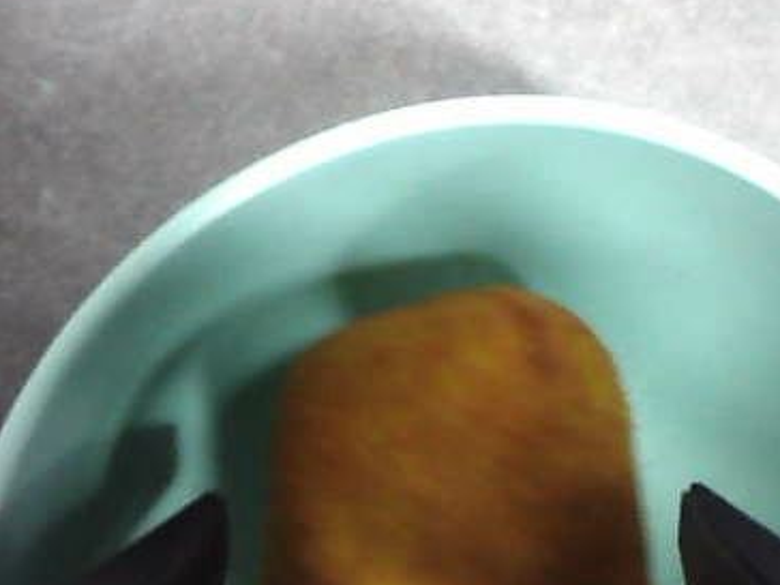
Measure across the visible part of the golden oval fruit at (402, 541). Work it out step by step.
True size ≈ 4.8 cm
Opposite edges: (266, 541), (646, 541)
Size in pixels = 646 - 266 = 380 px
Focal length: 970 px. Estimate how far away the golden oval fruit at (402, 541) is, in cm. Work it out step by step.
Depth = focal length · true size / size in pixels = 970 · 4.8 / 380 = 12.3 cm
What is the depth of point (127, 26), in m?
0.156
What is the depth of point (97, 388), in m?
0.113
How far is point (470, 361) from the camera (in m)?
0.122
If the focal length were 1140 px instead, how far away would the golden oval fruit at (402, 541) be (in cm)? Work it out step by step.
Depth = focal length · true size / size in pixels = 1140 · 4.8 / 380 = 14.4 cm
